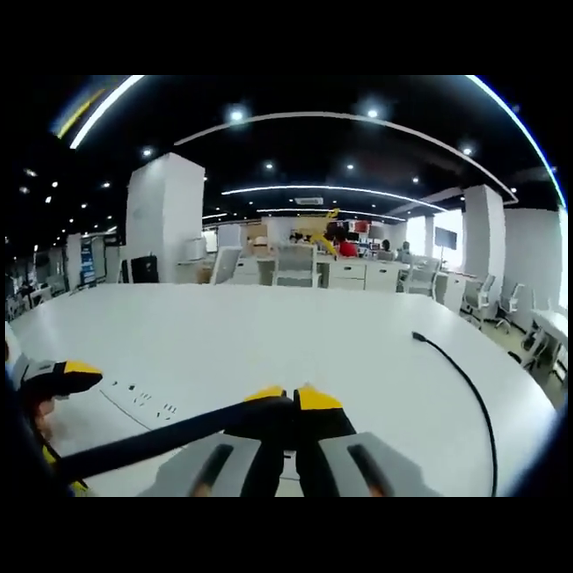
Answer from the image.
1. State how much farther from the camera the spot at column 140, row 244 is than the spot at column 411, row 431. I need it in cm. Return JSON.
{"result_cm": 199.2}
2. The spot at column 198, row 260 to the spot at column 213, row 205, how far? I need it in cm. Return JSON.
{"result_cm": 376.9}
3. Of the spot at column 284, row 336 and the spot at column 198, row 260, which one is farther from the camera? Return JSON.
{"result": "spot at column 198, row 260"}
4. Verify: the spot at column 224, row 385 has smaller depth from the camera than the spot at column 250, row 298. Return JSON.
{"result": true}
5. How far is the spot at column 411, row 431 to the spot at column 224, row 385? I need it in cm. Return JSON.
{"result_cm": 22.1}
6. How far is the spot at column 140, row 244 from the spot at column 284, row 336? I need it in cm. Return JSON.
{"result_cm": 304.9}
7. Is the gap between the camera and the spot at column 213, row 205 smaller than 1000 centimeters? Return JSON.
{"result": true}
